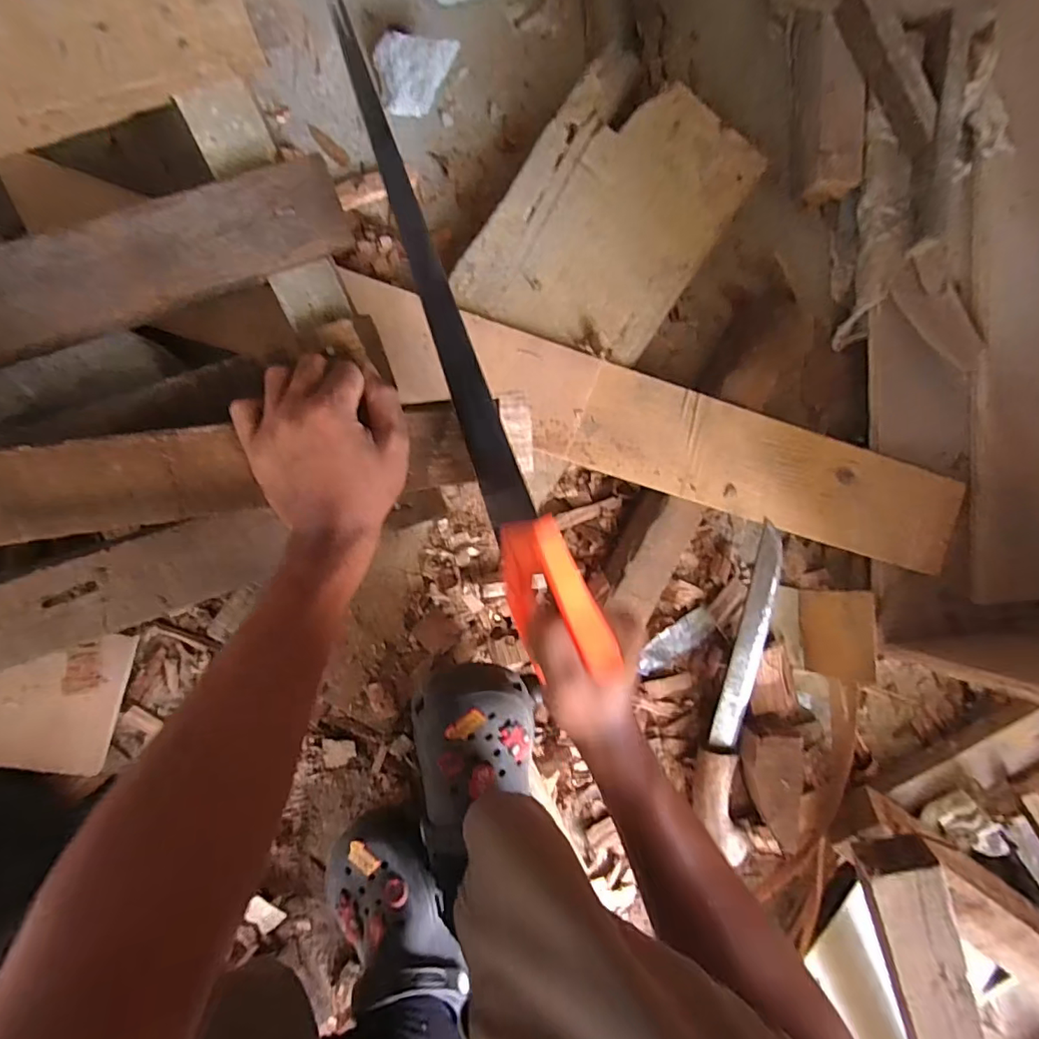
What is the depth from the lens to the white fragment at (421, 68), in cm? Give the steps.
Edges: (416, 34), (416, 119)
Physical size parallel to the image plane ≈ 7.7 cm
Size in pixels = 119 − 34 = 85 px
Focal length ≈ 520 px
Depth = focal length × physical size / size in pixels = 520 × 7.7 / 85 = 47.1 cm
